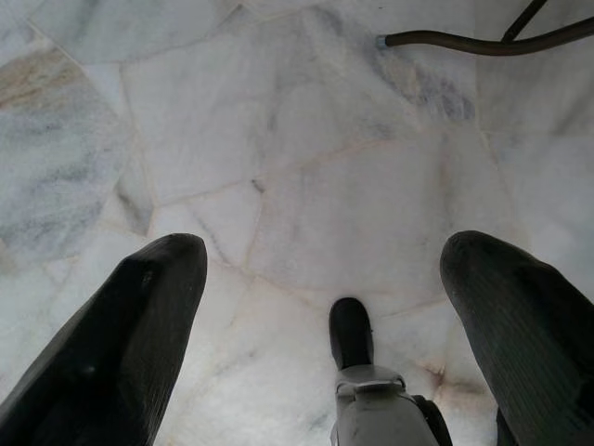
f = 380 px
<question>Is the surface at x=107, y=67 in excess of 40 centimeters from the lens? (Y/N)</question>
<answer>Y</answer>
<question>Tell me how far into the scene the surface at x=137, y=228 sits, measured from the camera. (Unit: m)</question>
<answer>0.723 meters</answer>
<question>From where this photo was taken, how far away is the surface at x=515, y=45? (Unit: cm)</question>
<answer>58.0 centimeters</answer>
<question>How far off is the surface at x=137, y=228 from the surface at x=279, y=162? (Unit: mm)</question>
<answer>299 millimeters</answer>
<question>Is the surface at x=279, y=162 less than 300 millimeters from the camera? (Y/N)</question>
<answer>N</answer>
